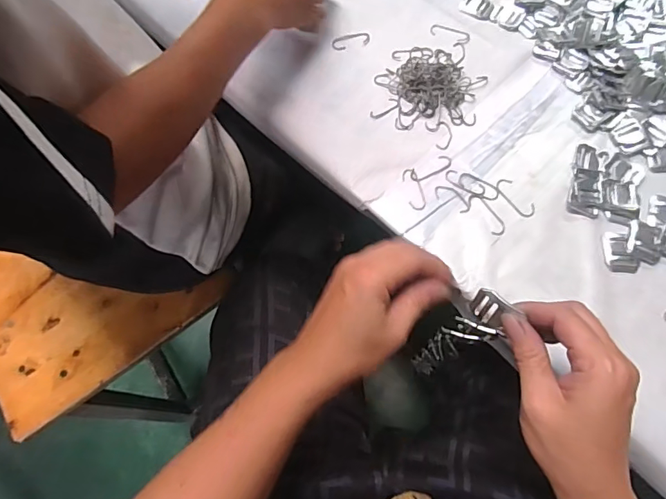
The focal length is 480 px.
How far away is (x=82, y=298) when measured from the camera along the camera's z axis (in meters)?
0.629

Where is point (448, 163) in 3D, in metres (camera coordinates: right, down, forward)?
(0.114, -0.086, 0.456)

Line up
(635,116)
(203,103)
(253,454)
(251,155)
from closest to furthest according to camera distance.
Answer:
(253,454), (203,103), (635,116), (251,155)

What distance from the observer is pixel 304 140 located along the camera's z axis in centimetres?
48.2

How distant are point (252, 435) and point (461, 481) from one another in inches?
8.81

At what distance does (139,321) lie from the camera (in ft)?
2.000

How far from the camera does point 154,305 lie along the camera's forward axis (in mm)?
611

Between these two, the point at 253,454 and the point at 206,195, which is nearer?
the point at 253,454

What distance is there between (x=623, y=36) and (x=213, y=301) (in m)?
0.556

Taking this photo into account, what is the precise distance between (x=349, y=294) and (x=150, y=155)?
181 mm

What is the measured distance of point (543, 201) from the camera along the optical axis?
435 millimetres

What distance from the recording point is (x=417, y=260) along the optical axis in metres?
0.333

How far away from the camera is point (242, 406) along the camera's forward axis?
0.326 metres

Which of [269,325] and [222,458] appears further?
[269,325]

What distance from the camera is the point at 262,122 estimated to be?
0.502 metres

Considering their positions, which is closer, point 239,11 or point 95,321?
point 239,11

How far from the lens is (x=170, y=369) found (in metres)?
1.139

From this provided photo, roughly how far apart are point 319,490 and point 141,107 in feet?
1.092

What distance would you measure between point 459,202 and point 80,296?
0.484 meters

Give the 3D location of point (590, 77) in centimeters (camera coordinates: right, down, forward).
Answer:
(27.0, -18.1, 46.7)

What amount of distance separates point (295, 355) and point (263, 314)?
193 mm

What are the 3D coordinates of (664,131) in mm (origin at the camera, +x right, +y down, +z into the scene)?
(327, -117, 438)

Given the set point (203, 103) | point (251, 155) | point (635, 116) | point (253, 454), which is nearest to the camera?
point (253, 454)
